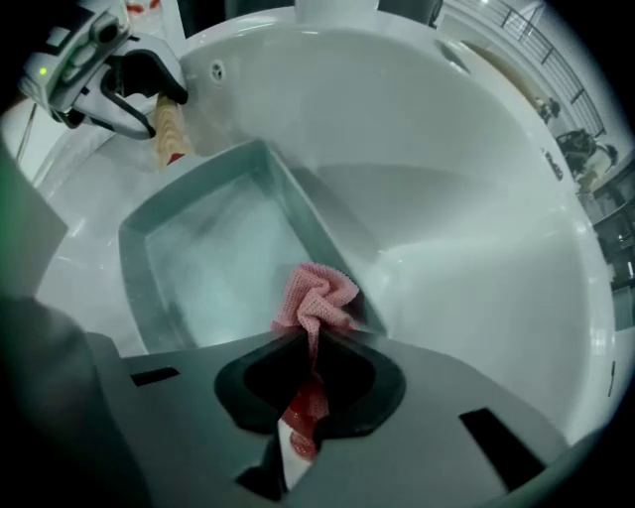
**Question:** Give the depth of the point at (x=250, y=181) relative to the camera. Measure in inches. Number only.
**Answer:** 6

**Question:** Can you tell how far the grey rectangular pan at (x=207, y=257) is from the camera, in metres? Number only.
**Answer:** 0.12

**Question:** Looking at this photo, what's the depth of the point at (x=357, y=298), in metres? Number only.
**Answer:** 0.12

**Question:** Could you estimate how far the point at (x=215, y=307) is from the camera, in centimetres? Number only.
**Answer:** 11

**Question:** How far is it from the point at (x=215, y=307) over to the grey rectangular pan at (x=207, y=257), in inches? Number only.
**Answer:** 2

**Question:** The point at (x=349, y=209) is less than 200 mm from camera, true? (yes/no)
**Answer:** yes

